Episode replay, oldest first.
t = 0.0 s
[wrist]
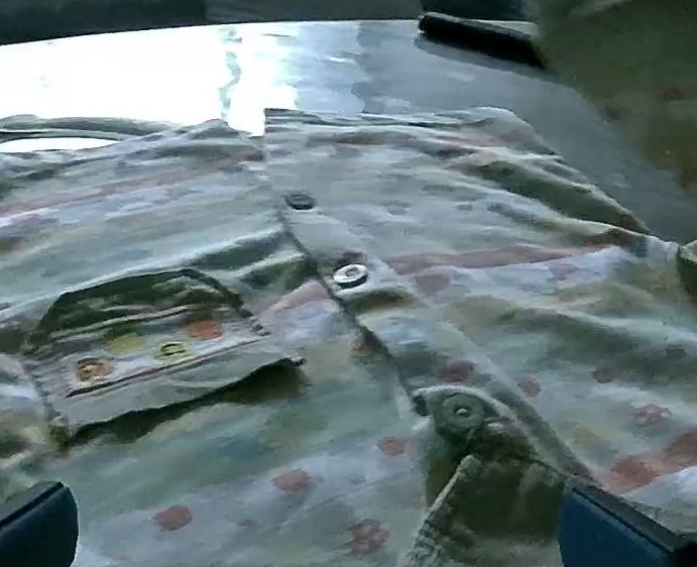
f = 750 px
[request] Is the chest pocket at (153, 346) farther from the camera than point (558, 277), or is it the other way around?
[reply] Point (558, 277).
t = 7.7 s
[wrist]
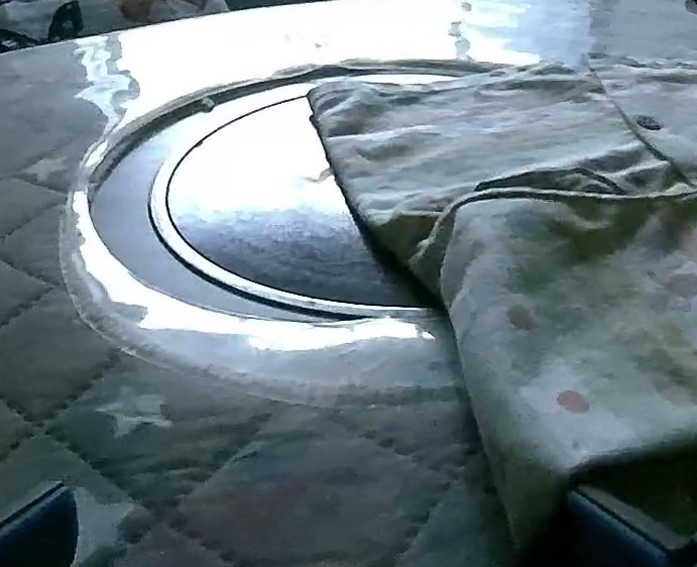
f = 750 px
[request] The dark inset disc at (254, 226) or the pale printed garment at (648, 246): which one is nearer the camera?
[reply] The pale printed garment.
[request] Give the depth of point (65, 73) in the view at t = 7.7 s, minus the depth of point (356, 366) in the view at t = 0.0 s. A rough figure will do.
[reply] 0.26 meters.
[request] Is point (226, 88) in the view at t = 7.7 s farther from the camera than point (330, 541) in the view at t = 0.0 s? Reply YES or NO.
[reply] YES.
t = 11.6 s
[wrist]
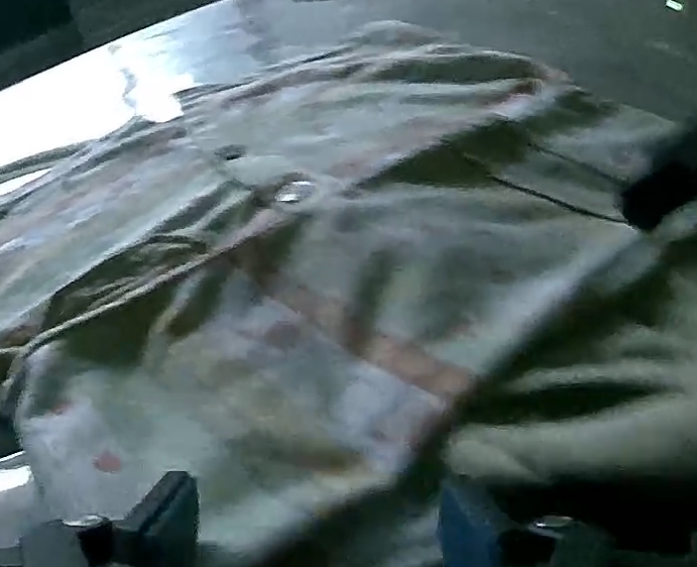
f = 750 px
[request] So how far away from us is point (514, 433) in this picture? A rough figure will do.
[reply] 0.17 meters.
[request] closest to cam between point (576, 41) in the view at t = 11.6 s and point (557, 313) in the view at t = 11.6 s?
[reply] Point (557, 313) in the view at t = 11.6 s.
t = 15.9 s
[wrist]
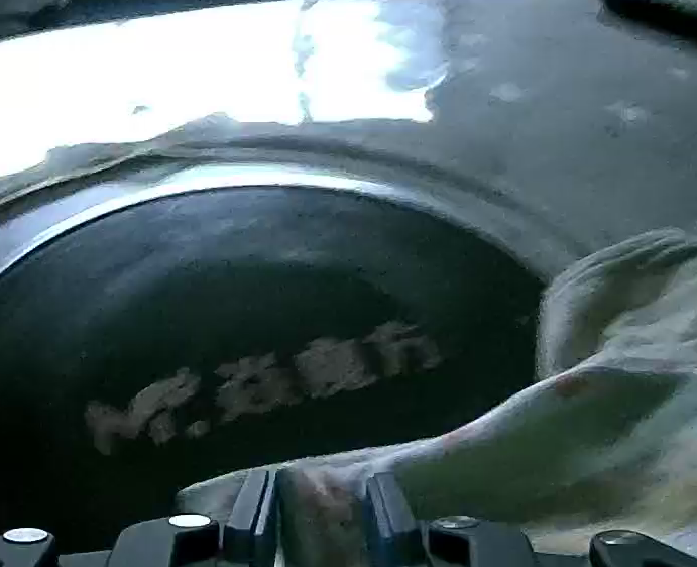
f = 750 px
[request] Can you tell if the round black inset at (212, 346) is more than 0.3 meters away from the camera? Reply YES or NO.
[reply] NO.
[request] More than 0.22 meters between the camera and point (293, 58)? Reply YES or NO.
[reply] YES.
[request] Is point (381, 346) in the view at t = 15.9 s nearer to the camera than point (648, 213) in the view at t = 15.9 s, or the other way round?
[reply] Point (381, 346) in the view at t = 15.9 s.
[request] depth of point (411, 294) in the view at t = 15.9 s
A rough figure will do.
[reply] 0.27 meters.
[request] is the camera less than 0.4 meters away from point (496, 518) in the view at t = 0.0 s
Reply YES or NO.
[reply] YES.
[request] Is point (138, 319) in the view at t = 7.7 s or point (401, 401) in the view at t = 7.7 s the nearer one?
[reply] Point (401, 401) in the view at t = 7.7 s.
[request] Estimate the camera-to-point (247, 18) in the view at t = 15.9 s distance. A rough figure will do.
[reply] 0.48 meters.
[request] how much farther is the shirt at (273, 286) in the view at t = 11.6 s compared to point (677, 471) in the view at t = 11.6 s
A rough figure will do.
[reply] 0.10 meters.
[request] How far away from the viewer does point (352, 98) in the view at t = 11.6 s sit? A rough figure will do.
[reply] 0.40 meters.
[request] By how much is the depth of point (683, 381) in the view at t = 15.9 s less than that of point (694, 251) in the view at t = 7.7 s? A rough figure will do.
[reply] 0.05 meters.
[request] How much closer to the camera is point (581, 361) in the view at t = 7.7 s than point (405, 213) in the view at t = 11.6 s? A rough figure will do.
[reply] 0.07 meters.
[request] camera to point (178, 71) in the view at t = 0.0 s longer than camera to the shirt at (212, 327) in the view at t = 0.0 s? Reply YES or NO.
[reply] YES.
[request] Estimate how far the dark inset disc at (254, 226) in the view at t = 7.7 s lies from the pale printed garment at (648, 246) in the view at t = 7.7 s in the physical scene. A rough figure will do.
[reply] 0.16 meters.
